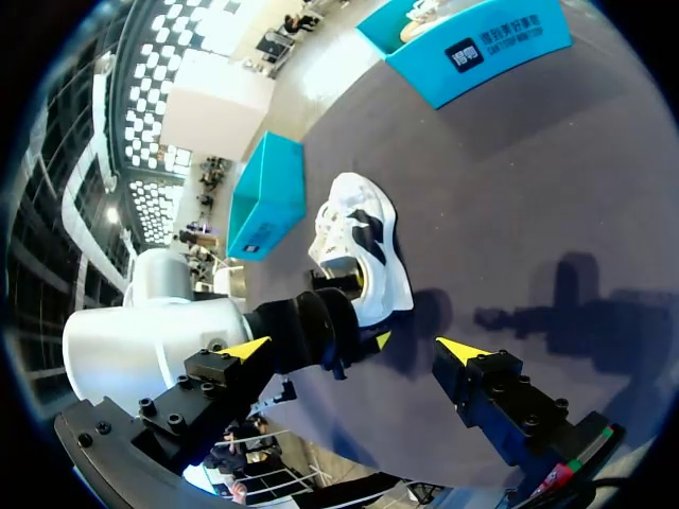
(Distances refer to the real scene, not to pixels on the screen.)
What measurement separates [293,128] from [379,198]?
11.024 ft

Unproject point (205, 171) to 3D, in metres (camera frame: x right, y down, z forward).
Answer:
(-5.156, -3.089, 6.020)

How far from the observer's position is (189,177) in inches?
225.57

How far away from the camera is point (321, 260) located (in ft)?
1.04

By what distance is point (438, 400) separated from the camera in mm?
267

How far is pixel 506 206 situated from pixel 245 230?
2.066 ft

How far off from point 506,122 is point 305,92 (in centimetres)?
393.5

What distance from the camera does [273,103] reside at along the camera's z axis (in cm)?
426.5

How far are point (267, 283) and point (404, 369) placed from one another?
22.90 inches

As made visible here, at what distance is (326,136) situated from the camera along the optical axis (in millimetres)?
573

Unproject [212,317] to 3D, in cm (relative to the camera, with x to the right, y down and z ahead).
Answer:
(-11.1, 4.5, 14.5)

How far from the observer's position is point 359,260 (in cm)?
29.5

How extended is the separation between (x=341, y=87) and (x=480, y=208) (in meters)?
2.77

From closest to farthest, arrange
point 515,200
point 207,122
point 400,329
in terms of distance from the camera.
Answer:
point 515,200 < point 400,329 < point 207,122

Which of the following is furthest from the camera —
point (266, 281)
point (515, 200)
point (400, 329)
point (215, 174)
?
point (215, 174)

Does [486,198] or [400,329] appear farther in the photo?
[400,329]

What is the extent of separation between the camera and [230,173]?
18.755 ft

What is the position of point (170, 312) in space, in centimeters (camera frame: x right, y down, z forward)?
(-15.3, 4.3, 13.5)

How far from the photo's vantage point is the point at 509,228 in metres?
0.23

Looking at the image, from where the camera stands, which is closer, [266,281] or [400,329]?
[400,329]

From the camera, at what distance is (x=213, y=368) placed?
6.2cm

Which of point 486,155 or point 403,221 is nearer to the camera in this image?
point 486,155

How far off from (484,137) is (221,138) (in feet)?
21.23
